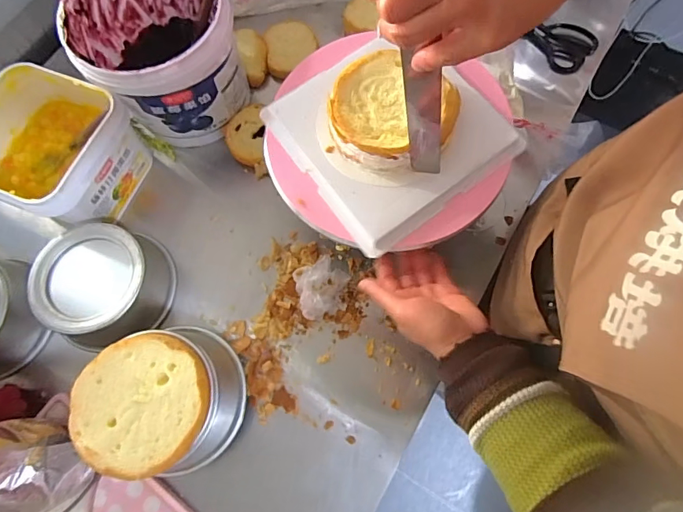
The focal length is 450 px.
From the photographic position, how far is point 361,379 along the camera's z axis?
578 millimetres

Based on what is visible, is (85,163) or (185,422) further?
(85,163)

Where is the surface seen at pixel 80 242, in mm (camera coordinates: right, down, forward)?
(-326, -19, 575)

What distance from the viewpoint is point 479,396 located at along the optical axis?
0.39m

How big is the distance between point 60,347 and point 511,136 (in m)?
0.66

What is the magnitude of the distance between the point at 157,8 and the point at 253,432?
0.59 m

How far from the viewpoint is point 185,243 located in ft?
2.08

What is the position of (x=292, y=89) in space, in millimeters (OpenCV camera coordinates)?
(-60, -206, 540)

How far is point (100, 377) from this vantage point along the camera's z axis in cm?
47.1

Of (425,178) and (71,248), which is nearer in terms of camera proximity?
(425,178)

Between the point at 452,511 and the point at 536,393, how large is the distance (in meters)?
0.96

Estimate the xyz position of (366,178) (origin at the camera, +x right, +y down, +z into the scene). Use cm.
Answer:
(2.8, -8.7, 49.7)

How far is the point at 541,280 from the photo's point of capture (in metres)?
0.44

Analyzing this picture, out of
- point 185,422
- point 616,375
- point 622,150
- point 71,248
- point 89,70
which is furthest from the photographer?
point 71,248

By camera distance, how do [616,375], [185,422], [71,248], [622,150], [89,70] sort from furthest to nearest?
[71,248] → [89,70] → [185,422] → [622,150] → [616,375]

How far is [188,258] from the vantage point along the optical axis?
62.9cm

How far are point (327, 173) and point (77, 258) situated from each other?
1.081 ft

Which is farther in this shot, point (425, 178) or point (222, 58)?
point (222, 58)

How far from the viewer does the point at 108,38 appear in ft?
2.01

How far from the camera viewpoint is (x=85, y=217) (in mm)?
602

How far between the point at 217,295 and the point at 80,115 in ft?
1.05

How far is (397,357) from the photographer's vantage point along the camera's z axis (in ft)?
1.91

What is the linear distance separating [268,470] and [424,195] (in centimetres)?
36.7
